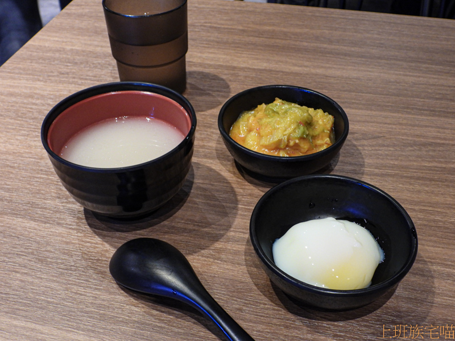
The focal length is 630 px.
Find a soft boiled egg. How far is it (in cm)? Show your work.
Location: (329, 253)
Opposite edges: (272, 248), (383, 259)
Size in pixels = √((383 − 272)² + (259 − 248)²) = 112 px
Real size ≈ 6.6 cm
Depth = focal length × real size / size in pixels = 630 × 6.6 / 112 = 37.1 cm
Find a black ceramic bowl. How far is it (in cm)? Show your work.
Location: (336, 206)
Opposite edges: (253, 213), (416, 254)
Size in pixels = √((416 − 253)² + (254 − 213)²) = 168 px
Real size ≈ 10.6 cm
Depth = focal length × real size / size in pixels = 630 × 10.6 / 168 = 39.8 cm
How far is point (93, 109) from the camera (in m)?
0.438
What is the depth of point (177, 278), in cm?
37.4
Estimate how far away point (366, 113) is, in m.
0.535
